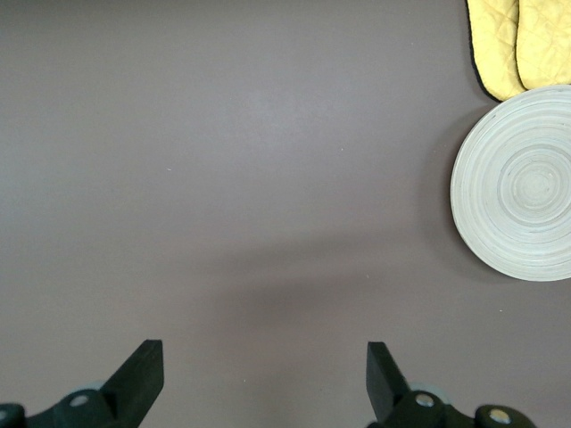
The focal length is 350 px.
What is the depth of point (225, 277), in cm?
58.1
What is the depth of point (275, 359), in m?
0.60
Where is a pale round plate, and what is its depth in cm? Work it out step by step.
Position in the image: (510, 187)
Edges: (510, 99), (510, 275)
Size in pixels = 275 - 99 = 176 px
True size ≈ 27.9 cm
Depth = focal length * true size / size in pixels = 350 * 27.9 / 176 = 55.5 cm
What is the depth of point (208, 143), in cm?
54.8
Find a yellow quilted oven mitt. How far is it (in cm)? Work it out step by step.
Position in the image: (492, 17)
Edges: (472, 51), (515, 47)
Size in pixels = sqrt((515 - 472)^2 + (51 - 47)^2) = 43 px
True size ≈ 6.6 cm
Depth = focal length * true size / size in pixels = 350 * 6.6 / 43 = 53.7 cm
